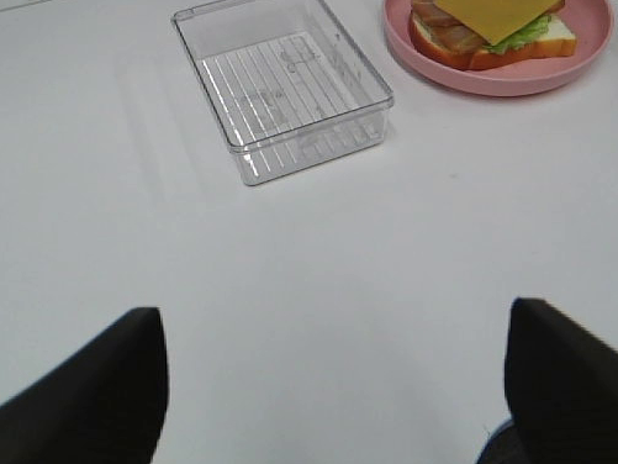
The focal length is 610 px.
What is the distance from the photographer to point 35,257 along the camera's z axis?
17.64 inches

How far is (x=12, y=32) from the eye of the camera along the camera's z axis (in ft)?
2.014

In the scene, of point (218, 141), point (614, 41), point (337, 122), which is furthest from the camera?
point (614, 41)

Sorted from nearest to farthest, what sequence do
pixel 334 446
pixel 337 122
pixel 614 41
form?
pixel 334 446, pixel 337 122, pixel 614 41

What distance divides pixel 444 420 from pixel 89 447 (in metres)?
0.303

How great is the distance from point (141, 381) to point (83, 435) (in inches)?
0.82

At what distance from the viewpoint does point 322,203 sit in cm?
46.2

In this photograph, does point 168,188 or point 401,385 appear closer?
point 401,385

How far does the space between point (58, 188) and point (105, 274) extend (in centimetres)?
9.8

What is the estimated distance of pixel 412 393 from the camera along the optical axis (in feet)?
1.218

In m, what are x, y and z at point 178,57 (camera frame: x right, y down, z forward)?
(-0.125, -0.167, 0.577)

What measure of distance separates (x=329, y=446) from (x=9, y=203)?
12.08 inches

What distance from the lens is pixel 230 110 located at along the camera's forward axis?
529mm

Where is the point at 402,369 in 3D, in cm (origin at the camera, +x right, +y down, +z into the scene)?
(5.8, 8.4, 38.0)

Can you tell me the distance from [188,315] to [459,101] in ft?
0.951

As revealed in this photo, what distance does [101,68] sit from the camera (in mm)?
573

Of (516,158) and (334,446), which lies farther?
(516,158)

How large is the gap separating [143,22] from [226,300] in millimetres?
344

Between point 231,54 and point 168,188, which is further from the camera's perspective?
point 231,54

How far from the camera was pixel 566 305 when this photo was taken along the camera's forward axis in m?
0.398

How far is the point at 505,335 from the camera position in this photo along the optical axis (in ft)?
1.277

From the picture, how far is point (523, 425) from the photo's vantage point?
11.4cm

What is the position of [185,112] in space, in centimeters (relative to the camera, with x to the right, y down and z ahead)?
(-10.8, -10.4, 53.0)
